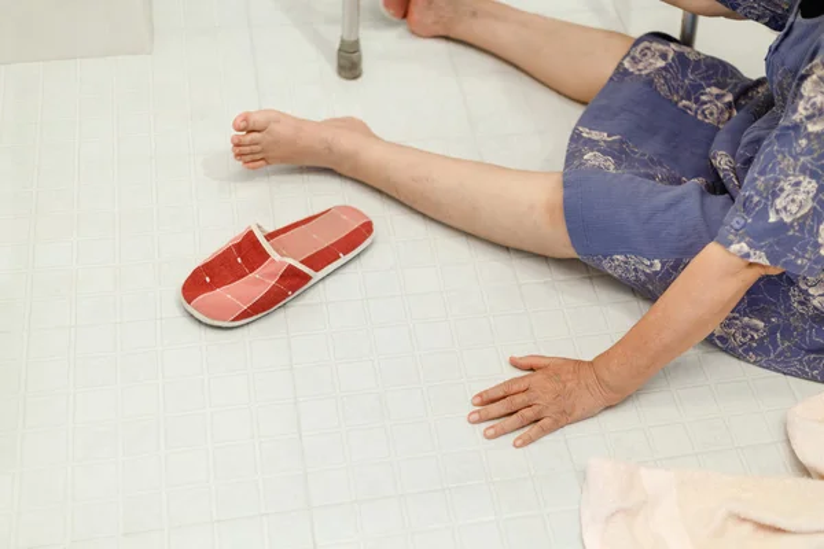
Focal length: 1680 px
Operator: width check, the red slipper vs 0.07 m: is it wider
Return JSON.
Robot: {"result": true}
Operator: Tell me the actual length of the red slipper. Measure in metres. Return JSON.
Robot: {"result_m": 0.26}
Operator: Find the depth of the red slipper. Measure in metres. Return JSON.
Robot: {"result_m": 2.12}
